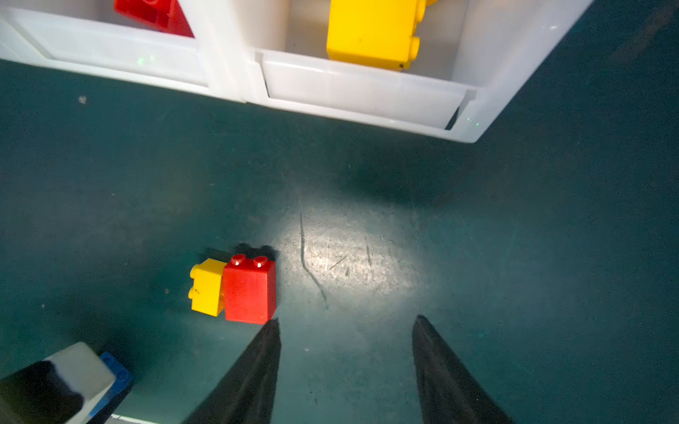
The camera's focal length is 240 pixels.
If the gripper needs to reach the red lego @ 248,277, does it go right or left from the camera's viewpoint?
left
If this photo were mirrored horizontally, on which side of the yellow brick @ 206,293 would the gripper appear, right or left?
left
Is it true that the yellow brick @ 206,293 is anywhere but the right half of the image?
yes
